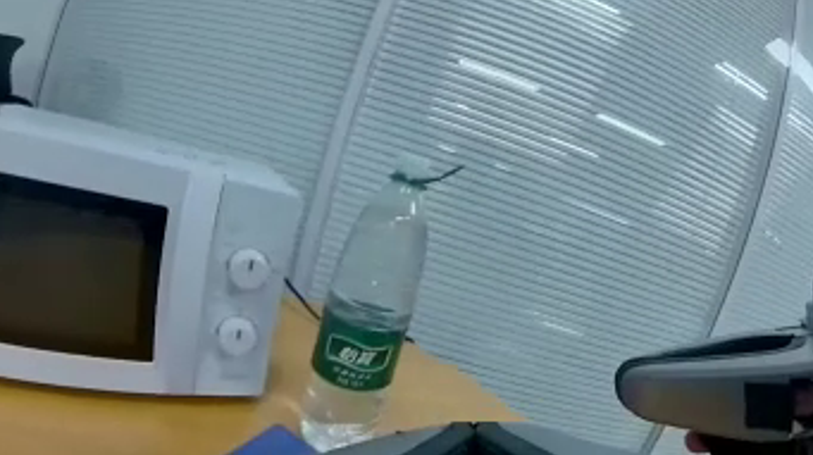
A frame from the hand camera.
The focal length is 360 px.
The green label has a width of 3 inches.
The estimated depth of the green label from the camera is 13 inches.
